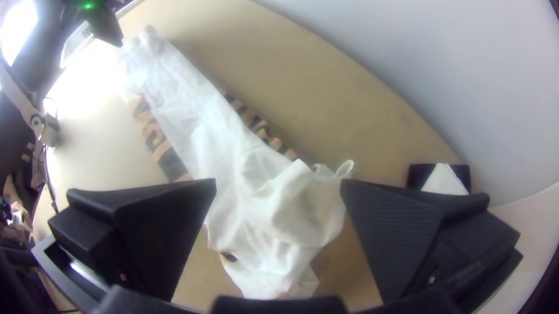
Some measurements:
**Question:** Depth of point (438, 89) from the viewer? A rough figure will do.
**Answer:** Roughly 38 cm.

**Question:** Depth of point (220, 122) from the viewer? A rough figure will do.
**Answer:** Roughly 28 cm.

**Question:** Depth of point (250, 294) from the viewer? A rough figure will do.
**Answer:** Roughly 18 cm.

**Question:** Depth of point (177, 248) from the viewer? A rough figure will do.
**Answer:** Roughly 6 cm.

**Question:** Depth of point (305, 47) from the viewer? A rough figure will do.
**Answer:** Roughly 41 cm.

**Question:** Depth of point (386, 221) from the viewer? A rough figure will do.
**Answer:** Roughly 6 cm.

